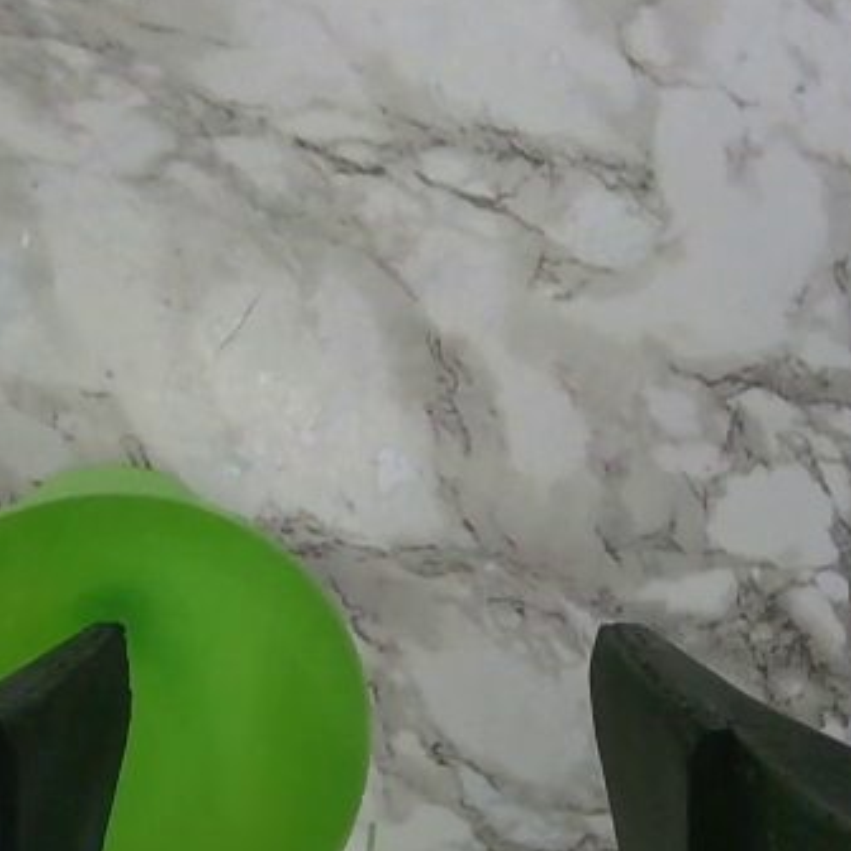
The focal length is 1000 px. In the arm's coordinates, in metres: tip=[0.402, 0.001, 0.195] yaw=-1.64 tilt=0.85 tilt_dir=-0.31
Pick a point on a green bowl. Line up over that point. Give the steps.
Green bowl: at (246, 745)
Going straight down, the gripper lands at: (343, 625)
Gap right in the image: about -0.015 m
Gap up in the image: about -0.020 m
Image right, in the arm's axes = (cos(yaw), sin(yaw)) = (cos(-1.64), sin(-1.64)) = (-0.069, -0.998)
Image up, in the arm's axes = (-sin(yaw), cos(yaw)) = (0.998, -0.069)
Move = gap right * image right + gap up * image up = -0.015 * (-0.069, -0.998) + (-0.020) * (0.998, -0.069) = (-0.019, 0.016) m
New position = tip + move = (0.402, 0.001) + (-0.019, 0.016) = (0.383, 0.017) m
Length of the move = sqrt((-0.019)^2 + 0.016^2) = 0.025 m
Lined up already (within 0.02 m)? 0.025 >= 0.02, so no
